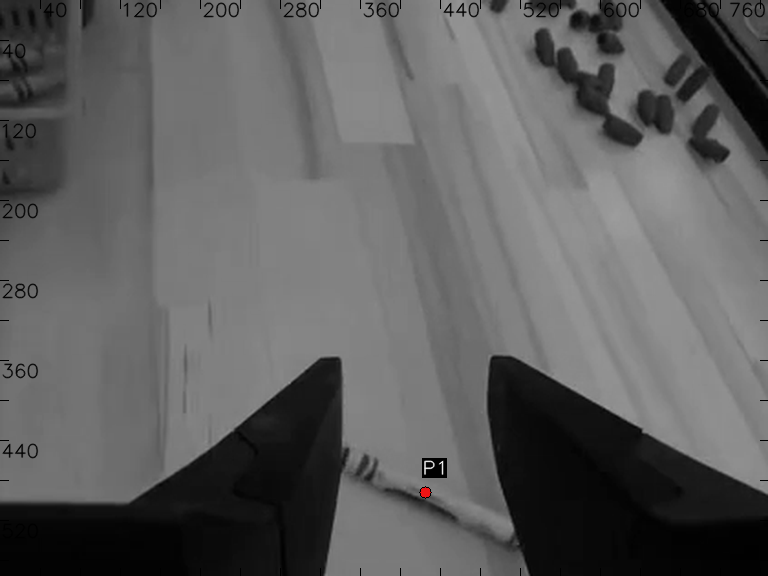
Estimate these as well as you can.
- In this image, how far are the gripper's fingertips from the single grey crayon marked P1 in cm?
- About 12.4 cm straight-line.
